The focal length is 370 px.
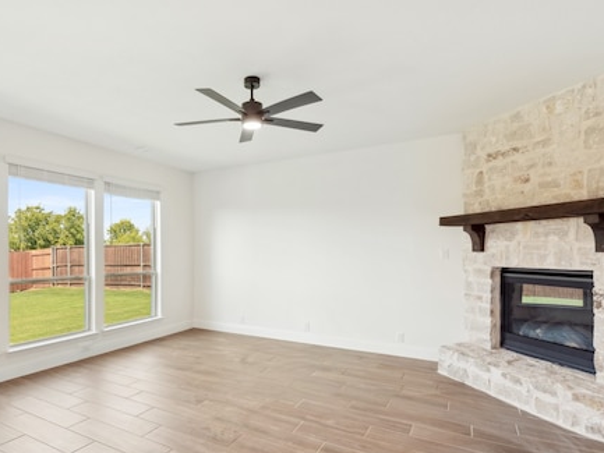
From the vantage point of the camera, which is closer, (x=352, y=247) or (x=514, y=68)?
(x=514, y=68)

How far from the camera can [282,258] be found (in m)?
5.77

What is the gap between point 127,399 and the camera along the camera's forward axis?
3.14 m

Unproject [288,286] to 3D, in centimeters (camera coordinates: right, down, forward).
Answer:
(-26, 95, 569)

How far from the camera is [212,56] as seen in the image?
2.71m

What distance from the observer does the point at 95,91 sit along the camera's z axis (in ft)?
10.3

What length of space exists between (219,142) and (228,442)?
11.5 feet

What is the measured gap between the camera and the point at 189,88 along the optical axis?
3.19 meters

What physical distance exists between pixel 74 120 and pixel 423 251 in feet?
14.5

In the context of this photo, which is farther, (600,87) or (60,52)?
(600,87)

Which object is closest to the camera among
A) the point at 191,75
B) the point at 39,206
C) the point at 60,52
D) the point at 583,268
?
the point at 60,52

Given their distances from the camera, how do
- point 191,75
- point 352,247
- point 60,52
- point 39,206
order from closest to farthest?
point 60,52 → point 191,75 → point 39,206 → point 352,247

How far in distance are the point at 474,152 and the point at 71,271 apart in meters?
5.31

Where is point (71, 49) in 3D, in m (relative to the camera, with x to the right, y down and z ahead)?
(-1.65, -1.26, 2.48)

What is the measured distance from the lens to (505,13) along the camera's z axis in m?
2.49

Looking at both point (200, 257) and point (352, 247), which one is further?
point (200, 257)

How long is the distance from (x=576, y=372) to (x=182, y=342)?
4572 millimetres

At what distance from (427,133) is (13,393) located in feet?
17.6

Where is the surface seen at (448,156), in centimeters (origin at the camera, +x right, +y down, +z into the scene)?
(173, -83, 489)

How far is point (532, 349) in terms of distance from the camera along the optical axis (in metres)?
4.00

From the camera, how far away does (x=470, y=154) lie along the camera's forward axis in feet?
15.3

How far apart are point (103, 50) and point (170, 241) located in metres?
3.83

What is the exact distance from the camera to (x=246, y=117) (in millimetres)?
2990
